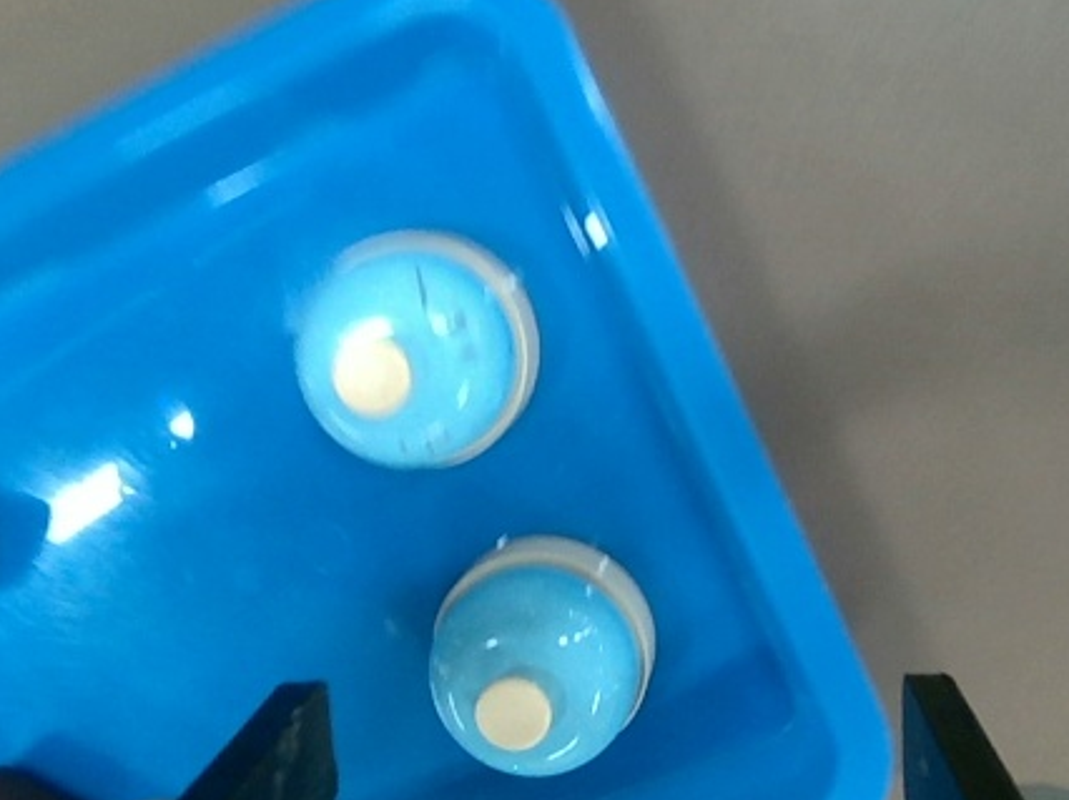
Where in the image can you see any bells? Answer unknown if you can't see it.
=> [412, 349]
